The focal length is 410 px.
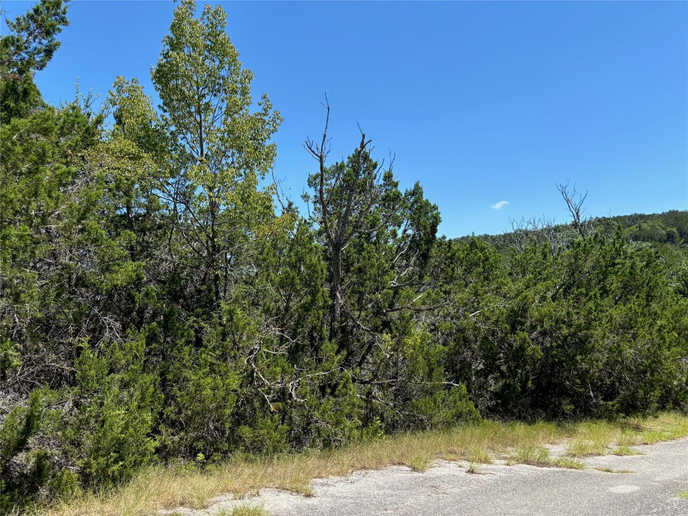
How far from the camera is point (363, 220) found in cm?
1095

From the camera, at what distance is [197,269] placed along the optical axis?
30.7 ft

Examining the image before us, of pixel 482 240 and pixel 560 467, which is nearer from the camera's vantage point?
pixel 560 467

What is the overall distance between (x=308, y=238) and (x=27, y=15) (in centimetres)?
757

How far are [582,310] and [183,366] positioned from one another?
991 cm

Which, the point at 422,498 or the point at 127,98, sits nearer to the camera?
the point at 422,498

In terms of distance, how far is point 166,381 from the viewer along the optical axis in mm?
7676

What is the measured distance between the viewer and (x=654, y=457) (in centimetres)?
802

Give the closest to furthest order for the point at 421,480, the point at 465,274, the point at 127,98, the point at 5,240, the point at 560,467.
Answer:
the point at 5,240 → the point at 421,480 → the point at 560,467 → the point at 127,98 → the point at 465,274

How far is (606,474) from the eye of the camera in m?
6.46

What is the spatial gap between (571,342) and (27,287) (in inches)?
469

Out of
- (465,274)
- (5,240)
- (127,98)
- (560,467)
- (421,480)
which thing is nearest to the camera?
(5,240)

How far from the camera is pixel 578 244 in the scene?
12742 millimetres

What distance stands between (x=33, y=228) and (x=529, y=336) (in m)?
10.8

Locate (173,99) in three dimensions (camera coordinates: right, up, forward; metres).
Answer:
(-3.80, 3.51, 9.02)

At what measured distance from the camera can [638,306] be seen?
1198cm

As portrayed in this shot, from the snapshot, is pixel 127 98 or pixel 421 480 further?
pixel 127 98

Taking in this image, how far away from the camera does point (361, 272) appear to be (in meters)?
10.2

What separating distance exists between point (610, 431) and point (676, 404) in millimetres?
6886

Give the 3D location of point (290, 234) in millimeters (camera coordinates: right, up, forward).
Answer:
(-1297, 579, 9859)

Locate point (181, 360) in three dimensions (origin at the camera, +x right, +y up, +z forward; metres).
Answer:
(-3.07, -1.93, 7.66)

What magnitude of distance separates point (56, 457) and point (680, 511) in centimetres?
775

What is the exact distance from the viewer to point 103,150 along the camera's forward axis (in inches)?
291
